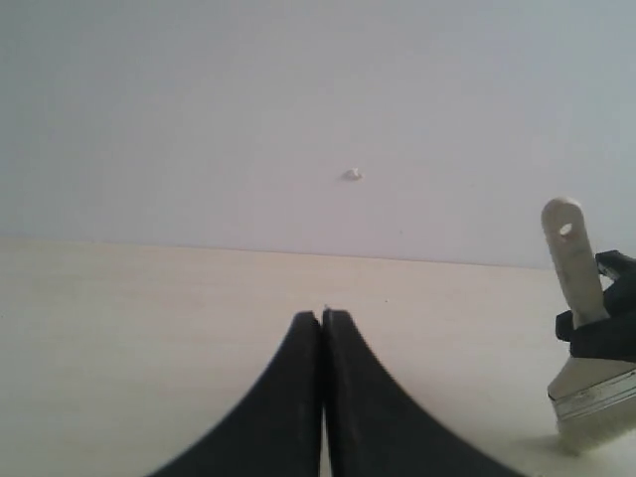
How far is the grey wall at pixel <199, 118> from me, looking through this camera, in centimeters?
54.5 centimeters
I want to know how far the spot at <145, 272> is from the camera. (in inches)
21.5 inches
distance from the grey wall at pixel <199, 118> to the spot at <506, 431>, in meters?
0.423 meters
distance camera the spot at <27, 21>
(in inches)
19.4 inches
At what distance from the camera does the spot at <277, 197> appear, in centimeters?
59.3 centimeters
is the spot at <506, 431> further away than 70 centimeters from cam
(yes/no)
no
